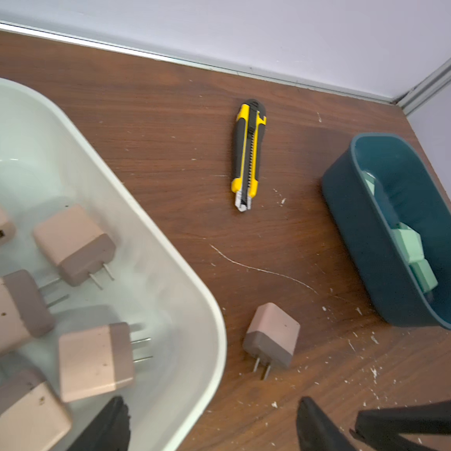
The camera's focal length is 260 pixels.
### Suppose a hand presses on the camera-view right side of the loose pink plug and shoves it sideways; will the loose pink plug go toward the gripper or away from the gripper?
Toward the gripper.

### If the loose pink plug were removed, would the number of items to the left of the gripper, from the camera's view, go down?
No.

